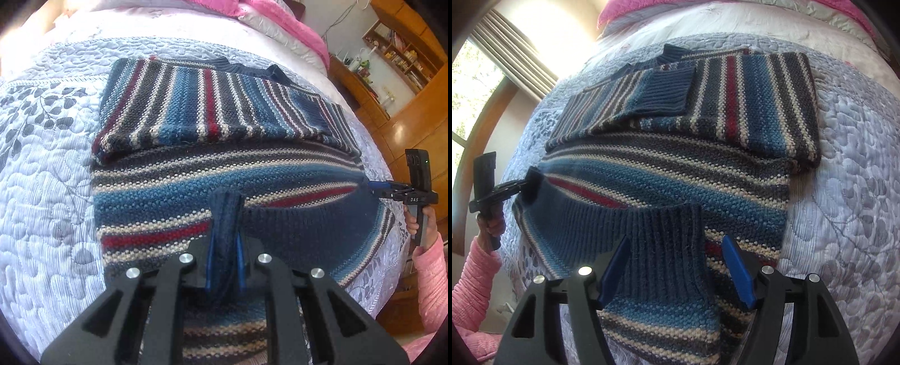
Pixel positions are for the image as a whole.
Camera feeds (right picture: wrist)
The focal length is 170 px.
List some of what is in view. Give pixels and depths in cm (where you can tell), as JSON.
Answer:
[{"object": "curtained window", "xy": [480, 70]}, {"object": "pink sleeve", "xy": [472, 280]}, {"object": "navy ribbed band", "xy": [592, 224]}, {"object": "striped knit sweater", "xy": [676, 174], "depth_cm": 16.7}]

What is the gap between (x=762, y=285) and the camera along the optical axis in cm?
6.5

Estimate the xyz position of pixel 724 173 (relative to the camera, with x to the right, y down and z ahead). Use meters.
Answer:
(0.044, -0.015, 0.149)

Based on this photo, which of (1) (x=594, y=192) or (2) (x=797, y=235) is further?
(1) (x=594, y=192)

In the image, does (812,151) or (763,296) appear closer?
(763,296)

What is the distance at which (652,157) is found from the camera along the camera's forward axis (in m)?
0.18

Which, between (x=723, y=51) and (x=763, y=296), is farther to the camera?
(x=723, y=51)

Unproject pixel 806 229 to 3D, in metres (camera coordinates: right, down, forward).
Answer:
(0.110, 0.032, 0.112)

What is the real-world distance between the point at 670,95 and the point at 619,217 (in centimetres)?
16.5

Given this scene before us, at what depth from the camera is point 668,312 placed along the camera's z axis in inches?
4.05

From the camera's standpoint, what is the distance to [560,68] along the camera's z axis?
91.7cm

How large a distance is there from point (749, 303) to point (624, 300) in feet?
0.34

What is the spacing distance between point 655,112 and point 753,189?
0.482 feet

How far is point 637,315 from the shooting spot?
108mm

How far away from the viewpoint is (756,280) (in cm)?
6.8

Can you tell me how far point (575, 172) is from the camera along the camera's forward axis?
231 mm

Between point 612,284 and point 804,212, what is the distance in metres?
0.15

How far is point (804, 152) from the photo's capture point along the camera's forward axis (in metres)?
0.12
